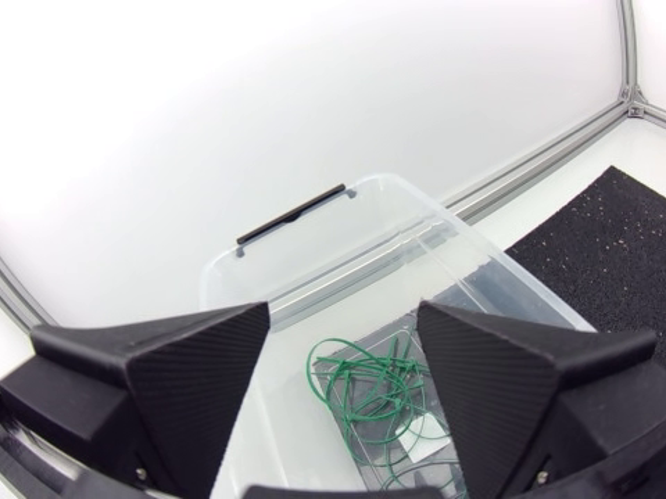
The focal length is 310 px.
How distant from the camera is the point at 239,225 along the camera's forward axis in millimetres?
373

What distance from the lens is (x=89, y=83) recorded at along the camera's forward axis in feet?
0.720

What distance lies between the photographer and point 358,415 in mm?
283

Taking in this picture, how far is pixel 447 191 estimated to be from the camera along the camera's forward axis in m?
0.456

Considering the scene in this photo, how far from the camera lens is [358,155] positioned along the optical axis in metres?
0.376

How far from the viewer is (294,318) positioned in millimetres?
422

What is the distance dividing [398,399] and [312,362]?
123mm

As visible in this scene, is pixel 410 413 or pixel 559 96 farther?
pixel 559 96

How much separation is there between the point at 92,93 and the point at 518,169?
604 mm

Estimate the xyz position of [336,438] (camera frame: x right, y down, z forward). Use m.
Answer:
(0.002, 0.197, 0.284)

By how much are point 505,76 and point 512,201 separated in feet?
0.665

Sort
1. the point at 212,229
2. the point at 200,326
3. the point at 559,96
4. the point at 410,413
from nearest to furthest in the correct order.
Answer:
the point at 200,326, the point at 410,413, the point at 212,229, the point at 559,96

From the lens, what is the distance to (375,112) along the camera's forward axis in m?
0.351

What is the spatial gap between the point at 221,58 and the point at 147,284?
0.977ft

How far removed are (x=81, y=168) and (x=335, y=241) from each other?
0.343 meters

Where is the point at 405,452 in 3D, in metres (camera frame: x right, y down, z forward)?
(0.065, 0.190, 0.242)

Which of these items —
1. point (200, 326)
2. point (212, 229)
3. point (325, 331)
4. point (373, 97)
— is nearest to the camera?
point (200, 326)

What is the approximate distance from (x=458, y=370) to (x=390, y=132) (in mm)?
349

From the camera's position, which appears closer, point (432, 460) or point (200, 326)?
point (200, 326)

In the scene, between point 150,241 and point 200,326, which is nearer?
point 200,326

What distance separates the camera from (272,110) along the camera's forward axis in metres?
0.311

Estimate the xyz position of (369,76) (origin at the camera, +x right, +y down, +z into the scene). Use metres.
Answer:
(0.042, -0.199, 0.323)

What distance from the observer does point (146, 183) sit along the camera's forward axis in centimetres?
30.4
